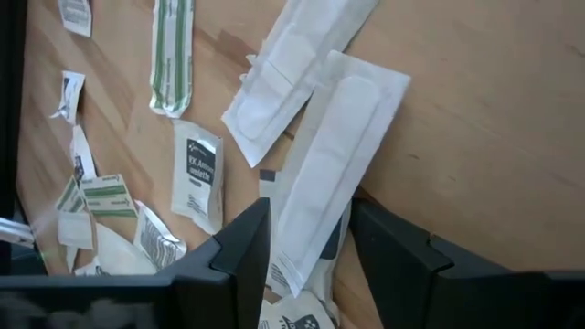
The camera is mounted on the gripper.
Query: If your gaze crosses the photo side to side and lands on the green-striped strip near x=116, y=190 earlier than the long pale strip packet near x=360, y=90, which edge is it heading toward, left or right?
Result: right
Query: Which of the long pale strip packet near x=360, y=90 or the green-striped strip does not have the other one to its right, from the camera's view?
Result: the long pale strip packet
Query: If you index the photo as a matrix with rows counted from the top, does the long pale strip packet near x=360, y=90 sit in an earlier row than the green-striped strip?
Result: yes
